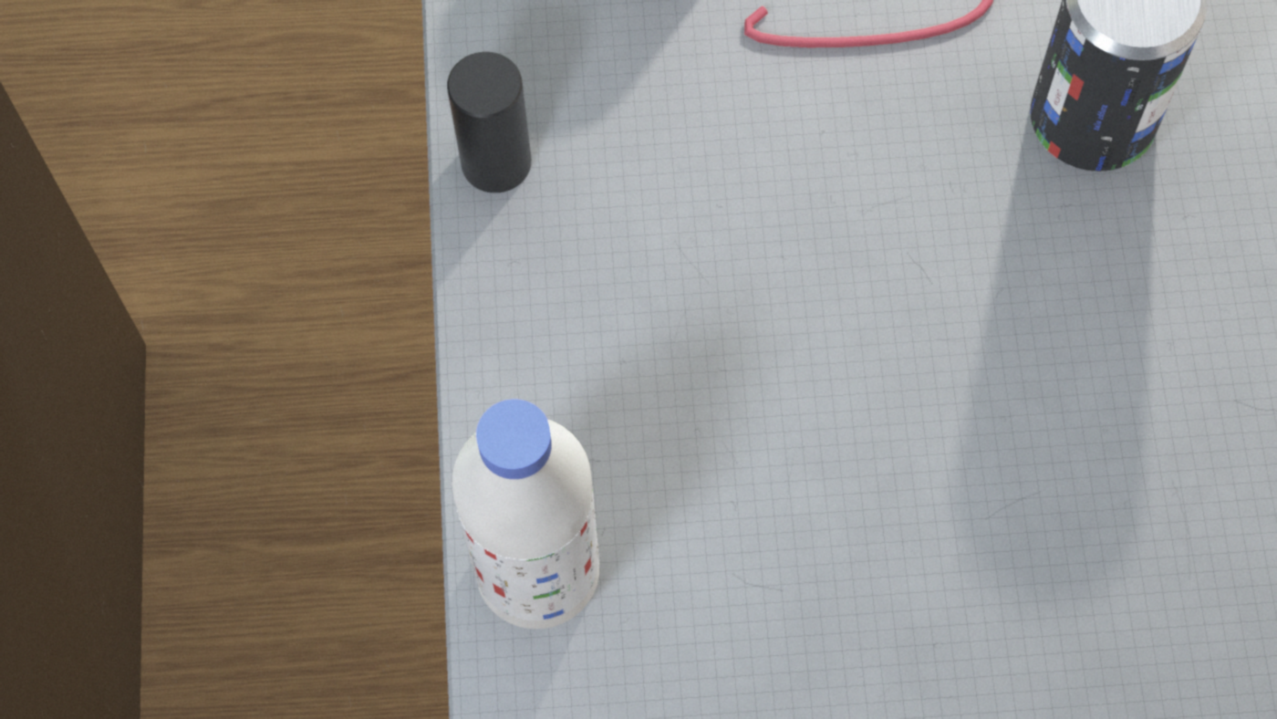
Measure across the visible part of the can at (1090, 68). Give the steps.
True span: about 6.3 cm
Edge pixels: (1046, 55), (1172, 93)
Apparent span = sqrt((1172 - 1046)^2 + (93 - 55)^2) = 132 px
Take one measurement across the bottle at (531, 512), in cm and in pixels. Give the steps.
True span: about 5.7 cm
Edge pixels: (459, 521), (594, 506)
Apparent span = sqrt((594 - 459)^2 + (521 - 506)^2) = 136 px
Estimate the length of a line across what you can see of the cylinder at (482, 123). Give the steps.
True span: about 3.5 cm
Edge pixels: (454, 128), (525, 116)
Apparent span = sqrt((525 - 454)^2 + (128 - 116)^2) = 72 px
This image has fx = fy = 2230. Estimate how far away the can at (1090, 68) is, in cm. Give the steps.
Depth = focal length * true span / apparent span = 2230 * 6.3 / 132 = 106.4 cm
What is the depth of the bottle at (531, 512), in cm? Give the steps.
Depth = focal length * true span / apparent span = 2230 * 5.7 / 136 = 93.5 cm
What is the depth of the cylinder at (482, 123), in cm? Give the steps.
Depth = focal length * true span / apparent span = 2230 * 3.5 / 72 = 108.4 cm
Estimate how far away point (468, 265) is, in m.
1.130
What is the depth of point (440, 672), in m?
1.988
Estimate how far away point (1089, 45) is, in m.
1.044
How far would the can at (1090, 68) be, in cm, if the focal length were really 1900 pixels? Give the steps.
Depth = focal length * true span / apparent span = 1900 * 6.3 / 132 = 90.7 cm
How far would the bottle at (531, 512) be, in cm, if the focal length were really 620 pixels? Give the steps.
Depth = focal length * true span / apparent span = 620 * 5.7 / 136 = 26.0 cm
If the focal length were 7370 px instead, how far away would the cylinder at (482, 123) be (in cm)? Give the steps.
Depth = focal length * true span / apparent span = 7370 * 3.5 / 72 = 358.3 cm
